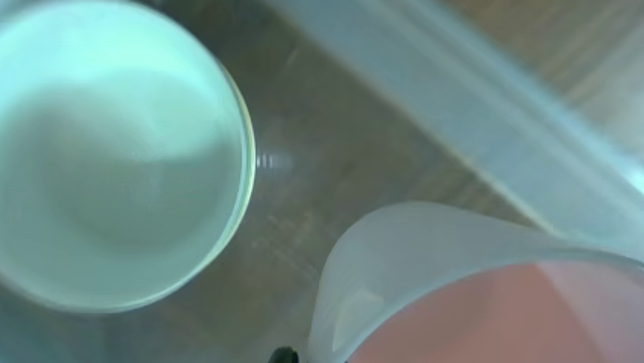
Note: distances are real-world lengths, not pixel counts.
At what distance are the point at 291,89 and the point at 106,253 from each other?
0.396 ft

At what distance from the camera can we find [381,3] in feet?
0.838

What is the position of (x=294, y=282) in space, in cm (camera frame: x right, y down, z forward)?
(-1.5, 5.4, 26.2)

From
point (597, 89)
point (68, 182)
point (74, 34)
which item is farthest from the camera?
point (597, 89)

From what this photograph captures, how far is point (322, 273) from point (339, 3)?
0.461ft

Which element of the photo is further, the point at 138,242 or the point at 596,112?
the point at 596,112

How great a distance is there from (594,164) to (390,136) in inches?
4.17

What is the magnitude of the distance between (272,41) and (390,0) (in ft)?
0.210

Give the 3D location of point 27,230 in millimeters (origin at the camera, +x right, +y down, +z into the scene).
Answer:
(-125, 21, 205)

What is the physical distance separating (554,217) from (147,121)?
207 millimetres

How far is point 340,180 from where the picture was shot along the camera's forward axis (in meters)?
0.259

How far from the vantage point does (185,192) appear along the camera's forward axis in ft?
0.723

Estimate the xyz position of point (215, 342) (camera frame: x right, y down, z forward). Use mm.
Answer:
(-59, 88, 265)

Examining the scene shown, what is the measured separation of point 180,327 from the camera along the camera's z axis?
10.44 inches

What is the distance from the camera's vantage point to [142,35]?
19.2 cm

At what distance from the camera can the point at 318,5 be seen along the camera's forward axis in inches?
10.11

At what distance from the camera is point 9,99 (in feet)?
0.634

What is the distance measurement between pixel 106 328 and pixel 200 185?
11.5 cm

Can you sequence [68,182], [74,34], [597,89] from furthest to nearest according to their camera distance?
1. [597,89]
2. [68,182]
3. [74,34]

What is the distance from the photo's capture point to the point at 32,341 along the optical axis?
0.269 m

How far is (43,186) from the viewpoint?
21.4cm

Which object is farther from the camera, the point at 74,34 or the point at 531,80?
the point at 531,80

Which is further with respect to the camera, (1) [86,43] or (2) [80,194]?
(2) [80,194]
